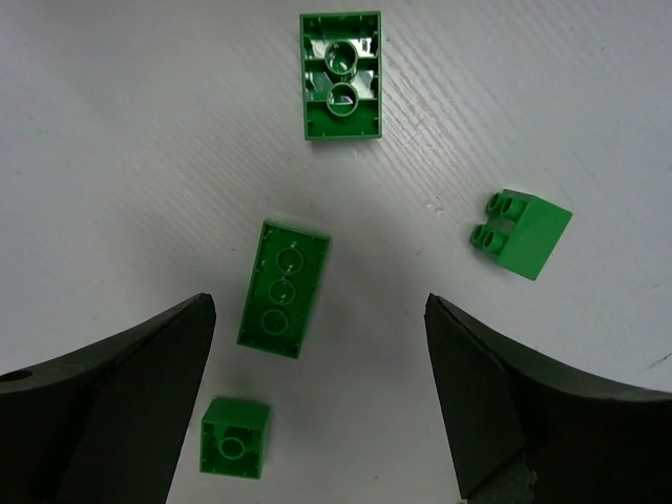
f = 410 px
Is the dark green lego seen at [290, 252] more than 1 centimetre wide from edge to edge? Yes
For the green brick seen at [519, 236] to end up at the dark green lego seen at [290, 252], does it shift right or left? Left
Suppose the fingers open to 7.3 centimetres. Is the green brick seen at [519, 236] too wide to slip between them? No
